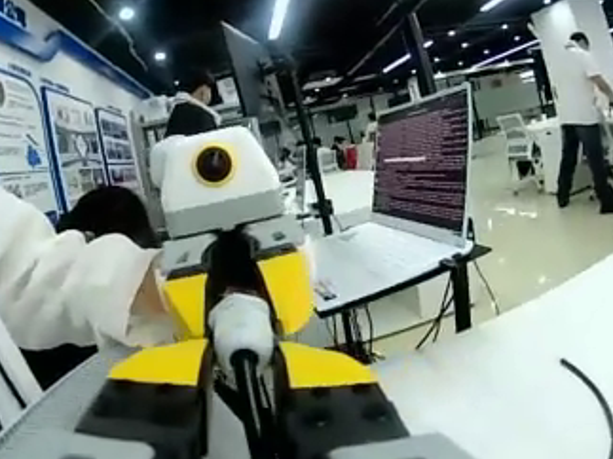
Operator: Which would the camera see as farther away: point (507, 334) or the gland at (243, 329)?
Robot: Point (507, 334) is further away.
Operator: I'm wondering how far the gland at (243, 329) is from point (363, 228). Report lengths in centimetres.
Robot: Around 73.9 centimetres, point to point.
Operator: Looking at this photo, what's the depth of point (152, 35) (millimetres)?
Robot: The camera is 3589 millimetres from point (152, 35).
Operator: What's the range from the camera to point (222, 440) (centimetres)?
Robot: It's about 35.9 centimetres away.
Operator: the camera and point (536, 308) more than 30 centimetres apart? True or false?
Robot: true
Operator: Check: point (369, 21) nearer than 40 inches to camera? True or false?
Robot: true
